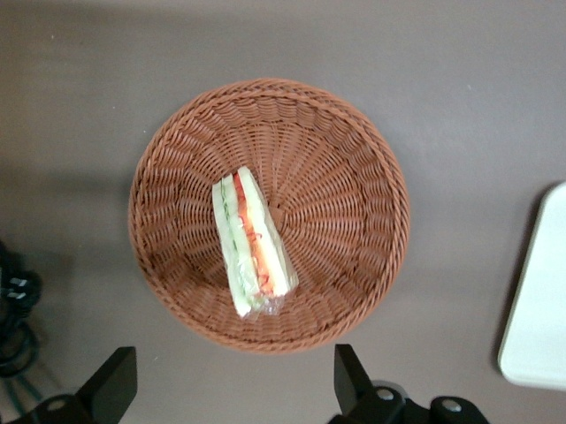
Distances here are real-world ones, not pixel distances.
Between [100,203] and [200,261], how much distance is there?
5.42 inches

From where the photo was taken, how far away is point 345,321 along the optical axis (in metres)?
0.374

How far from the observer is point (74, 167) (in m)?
0.398

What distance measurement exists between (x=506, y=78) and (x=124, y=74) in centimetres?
42.4

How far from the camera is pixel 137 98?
382mm

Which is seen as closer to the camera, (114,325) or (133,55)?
(133,55)

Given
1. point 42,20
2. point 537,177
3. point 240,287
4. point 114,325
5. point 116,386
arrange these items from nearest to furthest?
point 116,386, point 240,287, point 42,20, point 537,177, point 114,325

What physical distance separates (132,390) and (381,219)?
0.983ft

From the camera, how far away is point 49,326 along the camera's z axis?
43.8cm

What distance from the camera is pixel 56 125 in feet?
1.274

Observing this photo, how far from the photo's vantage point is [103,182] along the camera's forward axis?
0.401 metres

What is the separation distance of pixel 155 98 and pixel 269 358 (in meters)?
0.347

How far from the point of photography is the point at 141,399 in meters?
0.459

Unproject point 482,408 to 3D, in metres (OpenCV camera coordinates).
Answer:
(0.267, 0.261, 0.462)

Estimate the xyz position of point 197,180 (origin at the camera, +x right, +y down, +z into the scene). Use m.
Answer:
(-0.099, -0.041, 0.388)

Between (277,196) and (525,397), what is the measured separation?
0.431m

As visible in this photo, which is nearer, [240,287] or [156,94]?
[240,287]

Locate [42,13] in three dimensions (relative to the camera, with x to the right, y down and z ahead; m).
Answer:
(-0.259, -0.217, 0.366)

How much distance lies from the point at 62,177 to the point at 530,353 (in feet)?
2.045

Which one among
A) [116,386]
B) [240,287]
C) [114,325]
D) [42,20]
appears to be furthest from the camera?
[114,325]

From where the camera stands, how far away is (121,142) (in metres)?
0.392

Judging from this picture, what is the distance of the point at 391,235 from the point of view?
363 mm

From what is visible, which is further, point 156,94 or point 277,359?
point 277,359
